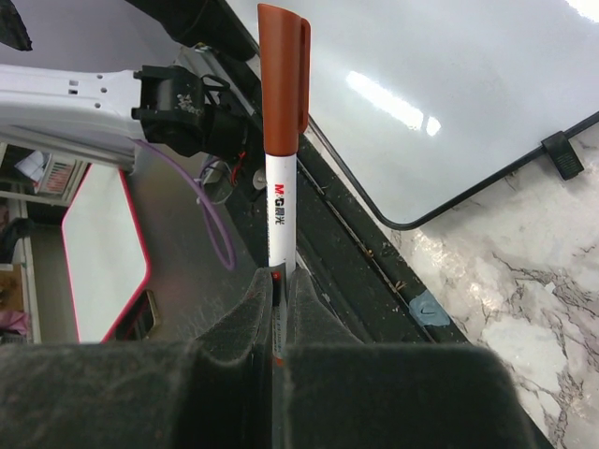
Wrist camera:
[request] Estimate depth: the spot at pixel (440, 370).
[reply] 33 millimetres
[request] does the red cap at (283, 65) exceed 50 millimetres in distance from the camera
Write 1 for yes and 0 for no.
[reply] 1
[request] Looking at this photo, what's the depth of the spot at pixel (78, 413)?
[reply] 30 millimetres
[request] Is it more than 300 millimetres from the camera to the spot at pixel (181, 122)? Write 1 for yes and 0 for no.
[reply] 1
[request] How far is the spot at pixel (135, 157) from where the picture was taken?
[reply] 745 millimetres
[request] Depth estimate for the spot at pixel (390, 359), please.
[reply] 33 millimetres
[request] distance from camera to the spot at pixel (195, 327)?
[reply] 537 millimetres
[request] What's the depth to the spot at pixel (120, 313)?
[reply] 652 millimetres
